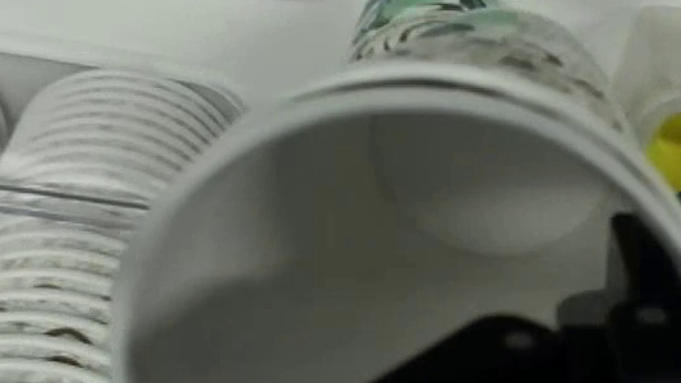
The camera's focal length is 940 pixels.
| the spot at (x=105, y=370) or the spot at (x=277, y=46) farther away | spot at (x=277, y=46) |
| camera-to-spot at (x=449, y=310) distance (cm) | 21.9 |
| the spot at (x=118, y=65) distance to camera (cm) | 41.5 |
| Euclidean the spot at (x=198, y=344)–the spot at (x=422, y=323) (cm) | 5.9 |
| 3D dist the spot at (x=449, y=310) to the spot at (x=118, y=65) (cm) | 24.3 |
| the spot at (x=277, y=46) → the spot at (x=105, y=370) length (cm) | 16.6 |
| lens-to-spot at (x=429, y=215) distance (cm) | 23.0 |
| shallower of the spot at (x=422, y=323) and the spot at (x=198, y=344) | spot at (x=198, y=344) |
